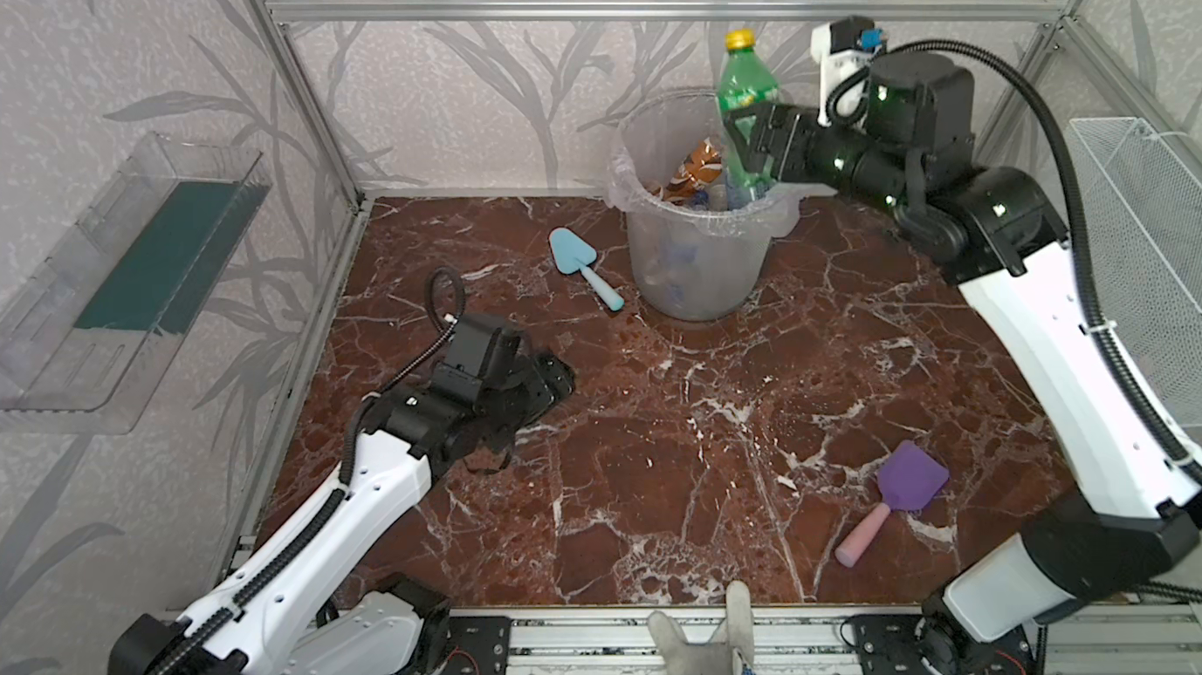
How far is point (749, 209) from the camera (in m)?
0.831
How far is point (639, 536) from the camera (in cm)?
84.0
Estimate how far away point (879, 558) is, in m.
0.823
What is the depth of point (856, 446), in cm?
92.6
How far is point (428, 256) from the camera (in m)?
1.151
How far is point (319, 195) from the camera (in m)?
1.181
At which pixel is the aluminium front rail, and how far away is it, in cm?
(560, 645), 76.8 cm
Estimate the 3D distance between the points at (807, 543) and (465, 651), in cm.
43.7
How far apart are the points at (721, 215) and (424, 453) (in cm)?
46.2
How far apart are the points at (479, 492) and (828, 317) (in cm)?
60.7
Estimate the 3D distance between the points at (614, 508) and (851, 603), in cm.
31.5
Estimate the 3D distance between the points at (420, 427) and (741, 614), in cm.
47.9
